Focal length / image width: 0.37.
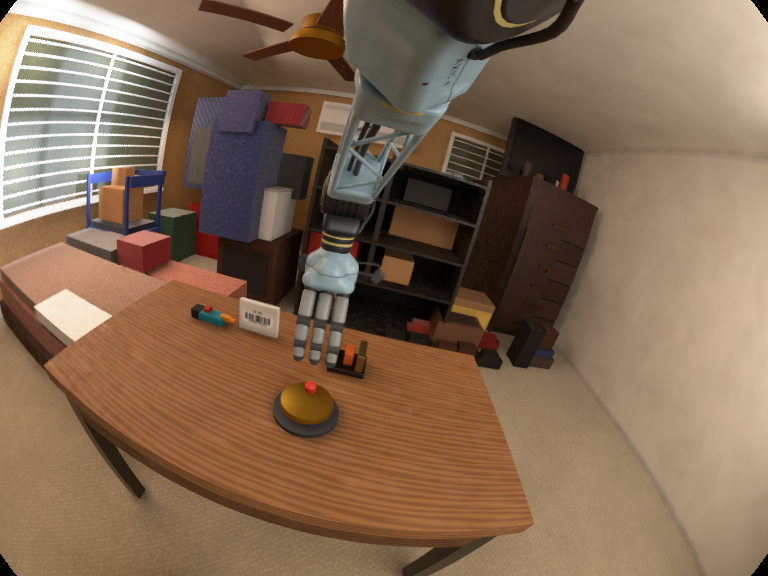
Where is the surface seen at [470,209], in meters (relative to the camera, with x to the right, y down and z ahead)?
(0.737, -0.669, 2.258)

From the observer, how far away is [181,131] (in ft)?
9.22

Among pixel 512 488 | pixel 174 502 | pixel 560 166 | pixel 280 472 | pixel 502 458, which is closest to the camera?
pixel 280 472

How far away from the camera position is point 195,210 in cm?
287.5

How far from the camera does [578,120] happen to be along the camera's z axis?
2.10 metres

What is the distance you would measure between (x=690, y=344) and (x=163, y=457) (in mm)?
2920

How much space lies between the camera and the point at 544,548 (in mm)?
788

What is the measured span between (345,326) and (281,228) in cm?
102.6

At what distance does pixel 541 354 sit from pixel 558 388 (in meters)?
0.40

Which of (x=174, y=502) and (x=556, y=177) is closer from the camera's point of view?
(x=174, y=502)

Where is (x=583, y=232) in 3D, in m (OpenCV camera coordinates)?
(2.254, -0.627, 2.583)

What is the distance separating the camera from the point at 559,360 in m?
2.75

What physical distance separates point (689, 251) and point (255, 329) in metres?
3.02

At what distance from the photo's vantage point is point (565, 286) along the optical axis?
2.82 m

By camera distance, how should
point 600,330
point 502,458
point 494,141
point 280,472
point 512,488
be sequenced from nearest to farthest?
point 280,472 → point 512,488 → point 502,458 → point 600,330 → point 494,141

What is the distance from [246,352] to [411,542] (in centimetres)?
67.3

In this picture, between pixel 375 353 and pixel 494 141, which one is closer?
pixel 375 353

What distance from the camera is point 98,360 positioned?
466 millimetres

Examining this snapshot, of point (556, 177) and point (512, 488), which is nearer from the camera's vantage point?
point (512, 488)

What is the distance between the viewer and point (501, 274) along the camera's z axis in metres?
2.88

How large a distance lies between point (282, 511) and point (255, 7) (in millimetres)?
2941

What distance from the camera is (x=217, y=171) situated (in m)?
1.77

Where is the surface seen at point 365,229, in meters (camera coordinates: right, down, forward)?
(-0.169, -0.535, 2.531)
